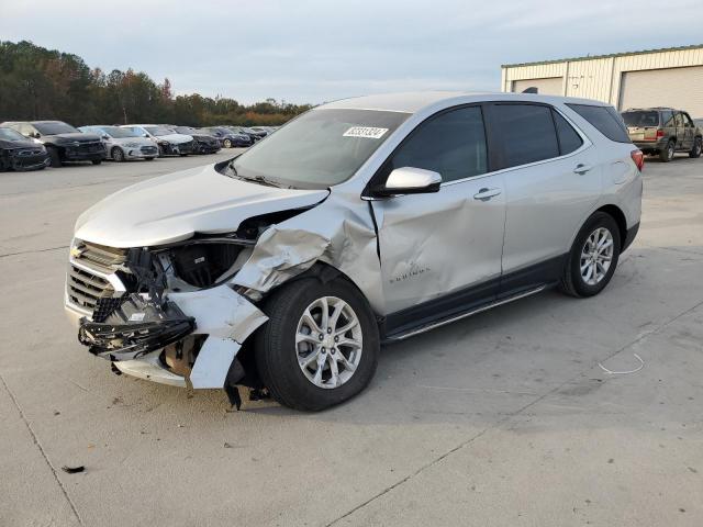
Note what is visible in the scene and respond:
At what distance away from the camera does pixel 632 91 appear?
33.9m

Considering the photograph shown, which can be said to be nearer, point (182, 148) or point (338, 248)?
point (338, 248)

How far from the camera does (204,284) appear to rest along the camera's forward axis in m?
3.32

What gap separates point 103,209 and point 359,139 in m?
1.70

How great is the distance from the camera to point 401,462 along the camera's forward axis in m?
2.94

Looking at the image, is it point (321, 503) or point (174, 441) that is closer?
point (321, 503)

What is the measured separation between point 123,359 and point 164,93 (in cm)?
7890

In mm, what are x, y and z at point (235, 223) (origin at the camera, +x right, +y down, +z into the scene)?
(-624, -216, 3191)

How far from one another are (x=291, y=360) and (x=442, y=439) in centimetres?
90

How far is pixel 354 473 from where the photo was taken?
2.86 metres

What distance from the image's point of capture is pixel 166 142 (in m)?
26.6

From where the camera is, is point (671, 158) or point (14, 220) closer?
point (14, 220)

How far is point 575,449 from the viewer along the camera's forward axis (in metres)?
3.01

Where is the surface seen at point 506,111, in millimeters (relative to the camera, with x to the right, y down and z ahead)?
(1181, -1156, 4504)

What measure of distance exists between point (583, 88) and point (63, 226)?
34.3m

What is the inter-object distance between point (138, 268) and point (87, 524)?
122cm

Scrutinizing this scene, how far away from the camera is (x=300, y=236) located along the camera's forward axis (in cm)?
327

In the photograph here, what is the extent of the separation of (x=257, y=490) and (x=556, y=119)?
3804 millimetres

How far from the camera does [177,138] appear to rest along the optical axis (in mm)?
27047

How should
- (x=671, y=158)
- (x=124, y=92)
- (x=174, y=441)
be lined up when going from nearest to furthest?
(x=174, y=441) → (x=671, y=158) → (x=124, y=92)

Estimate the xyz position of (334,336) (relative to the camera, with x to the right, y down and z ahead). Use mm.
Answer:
(-98, 420, 3410)

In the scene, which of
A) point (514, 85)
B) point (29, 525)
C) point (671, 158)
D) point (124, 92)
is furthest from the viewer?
point (124, 92)

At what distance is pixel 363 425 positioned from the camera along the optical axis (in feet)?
10.8
